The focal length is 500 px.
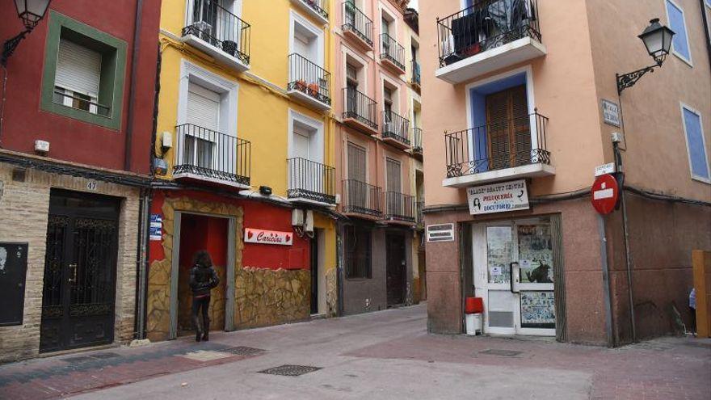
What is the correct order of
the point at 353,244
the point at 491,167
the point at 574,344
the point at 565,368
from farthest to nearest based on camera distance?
the point at 353,244 → the point at 491,167 → the point at 574,344 → the point at 565,368

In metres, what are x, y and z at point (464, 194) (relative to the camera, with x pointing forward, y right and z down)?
(10.80, 2.35, -0.12)

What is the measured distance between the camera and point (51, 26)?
28.8ft

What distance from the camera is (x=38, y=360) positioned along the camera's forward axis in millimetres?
7930

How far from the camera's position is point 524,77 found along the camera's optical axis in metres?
10.3

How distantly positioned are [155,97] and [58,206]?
3.01m

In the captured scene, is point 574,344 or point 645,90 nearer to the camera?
point 574,344

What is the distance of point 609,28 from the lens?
1007 cm

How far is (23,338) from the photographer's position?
7875 millimetres

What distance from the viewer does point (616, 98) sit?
9820 millimetres

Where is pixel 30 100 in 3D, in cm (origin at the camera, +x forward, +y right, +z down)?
(837, -541, -165)

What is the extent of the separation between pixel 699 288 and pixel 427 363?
18.6ft

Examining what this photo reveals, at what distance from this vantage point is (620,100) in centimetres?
990

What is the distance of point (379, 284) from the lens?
17.3 m

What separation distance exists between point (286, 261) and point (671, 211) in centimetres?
922

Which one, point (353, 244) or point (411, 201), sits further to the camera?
point (411, 201)

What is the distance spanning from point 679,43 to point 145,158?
43.9 ft

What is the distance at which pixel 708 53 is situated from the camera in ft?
47.3

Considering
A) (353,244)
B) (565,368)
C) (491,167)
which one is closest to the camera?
(565,368)

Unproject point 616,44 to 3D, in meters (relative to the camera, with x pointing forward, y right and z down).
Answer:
(10.20, 5.28, -3.16)

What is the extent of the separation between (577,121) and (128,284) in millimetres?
8981

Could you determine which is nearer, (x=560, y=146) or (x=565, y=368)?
(x=565, y=368)

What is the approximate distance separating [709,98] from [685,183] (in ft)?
13.1
